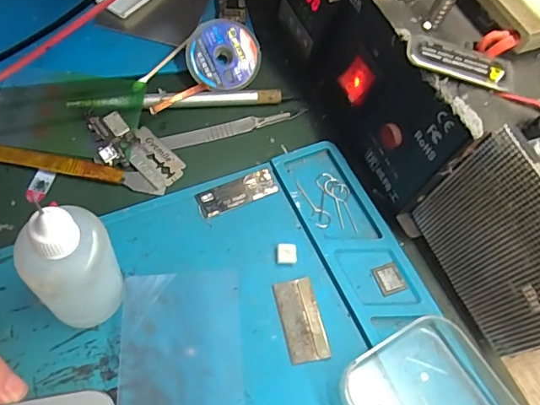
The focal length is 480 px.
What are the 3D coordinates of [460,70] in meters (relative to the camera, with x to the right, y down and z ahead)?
(0.078, -0.055, 0.205)

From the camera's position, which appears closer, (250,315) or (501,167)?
(501,167)

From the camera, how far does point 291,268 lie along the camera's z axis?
24.6 centimetres

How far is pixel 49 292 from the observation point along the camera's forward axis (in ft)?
0.552

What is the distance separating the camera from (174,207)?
0.820 feet

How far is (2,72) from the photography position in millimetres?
232

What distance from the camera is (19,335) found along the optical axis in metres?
0.211

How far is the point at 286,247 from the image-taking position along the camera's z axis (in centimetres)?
24.6

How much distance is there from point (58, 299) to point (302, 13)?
0.647 ft

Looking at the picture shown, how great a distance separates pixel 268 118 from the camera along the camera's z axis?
290 mm

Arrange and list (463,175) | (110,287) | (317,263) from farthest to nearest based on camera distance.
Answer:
(317,263) > (463,175) > (110,287)

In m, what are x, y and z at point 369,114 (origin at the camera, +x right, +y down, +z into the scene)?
(0.051, -0.046, 0.252)

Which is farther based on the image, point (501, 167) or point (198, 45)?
point (198, 45)

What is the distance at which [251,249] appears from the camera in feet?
0.812

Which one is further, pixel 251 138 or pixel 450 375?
pixel 251 138

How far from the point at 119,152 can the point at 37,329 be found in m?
0.101

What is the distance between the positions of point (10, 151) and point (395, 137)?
204 millimetres

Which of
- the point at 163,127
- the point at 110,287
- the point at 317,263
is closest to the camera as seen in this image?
the point at 110,287

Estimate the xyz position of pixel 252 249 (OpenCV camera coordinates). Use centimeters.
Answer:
(-0.9, 2.4, 24.7)

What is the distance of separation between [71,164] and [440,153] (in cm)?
18.6

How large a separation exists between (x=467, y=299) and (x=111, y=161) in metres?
0.197

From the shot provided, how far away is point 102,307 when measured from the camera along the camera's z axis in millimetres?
201

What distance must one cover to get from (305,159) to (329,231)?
1.80 inches
